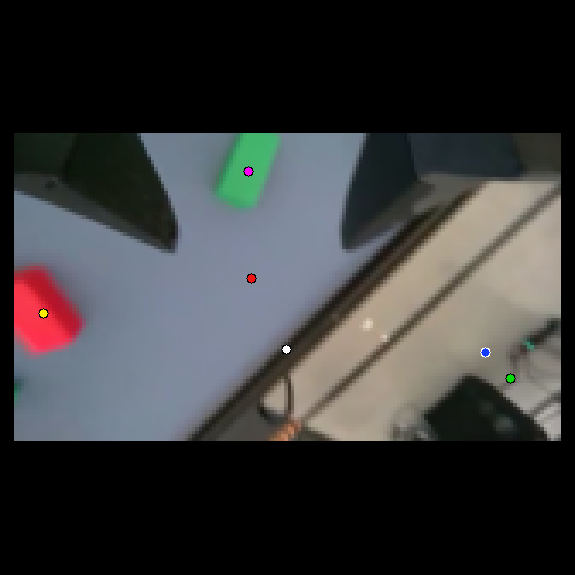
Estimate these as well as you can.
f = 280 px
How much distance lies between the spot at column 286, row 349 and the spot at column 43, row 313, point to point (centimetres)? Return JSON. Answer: {"result_cm": 22}
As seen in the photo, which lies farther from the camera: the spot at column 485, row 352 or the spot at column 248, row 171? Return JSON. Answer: {"result": "spot at column 485, row 352"}
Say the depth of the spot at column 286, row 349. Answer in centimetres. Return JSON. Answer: {"result_cm": 31}
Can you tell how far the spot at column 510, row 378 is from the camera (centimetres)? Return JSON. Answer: {"result_cm": 205}
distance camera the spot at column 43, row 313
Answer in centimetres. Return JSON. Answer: {"result_cm": 21}
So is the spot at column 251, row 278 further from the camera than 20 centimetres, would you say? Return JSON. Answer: {"result": true}
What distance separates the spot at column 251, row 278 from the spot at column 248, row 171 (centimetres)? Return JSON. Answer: {"result_cm": 9}
